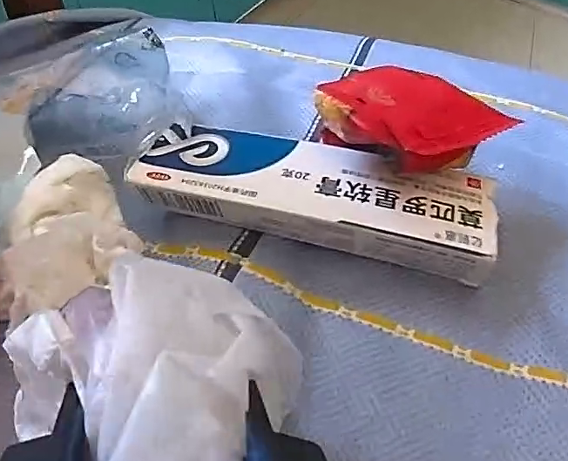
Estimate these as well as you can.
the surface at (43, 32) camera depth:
34.0 cm
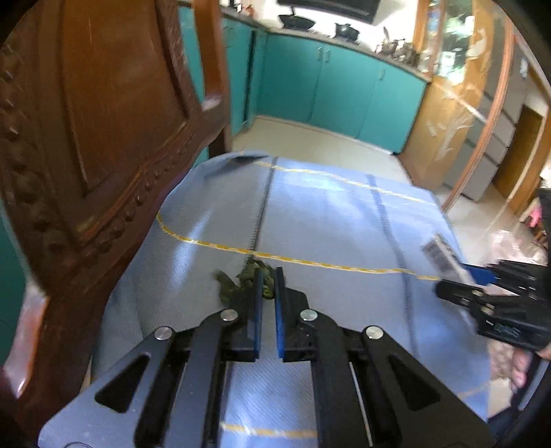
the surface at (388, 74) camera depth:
110.1 cm
